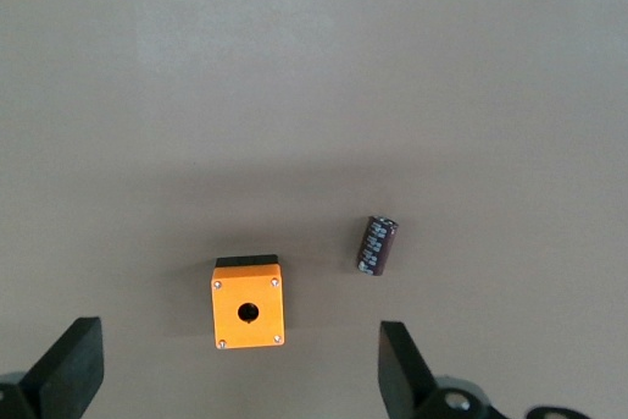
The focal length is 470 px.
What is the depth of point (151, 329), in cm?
55.3
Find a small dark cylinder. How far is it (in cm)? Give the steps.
Position in the image: (379, 232)
Edge pixels: (366, 273), (385, 217)
Apparent size = √((385 − 366)² + (273 − 217)²) = 59 px
True size ≈ 6.6 cm
Depth = focal length × true size ÷ apparent size = 470 × 6.6 ÷ 59 = 52.6 cm
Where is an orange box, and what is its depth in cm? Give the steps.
Position in the image: (246, 284)
Edge pixels: (245, 257), (251, 346)
Apparent size = √((251 − 245)² + (346 − 257)²) = 89 px
True size ≈ 9.5 cm
Depth = focal length × true size ÷ apparent size = 470 × 9.5 ÷ 89 = 50.2 cm
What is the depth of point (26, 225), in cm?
52.5
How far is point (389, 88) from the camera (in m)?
0.520
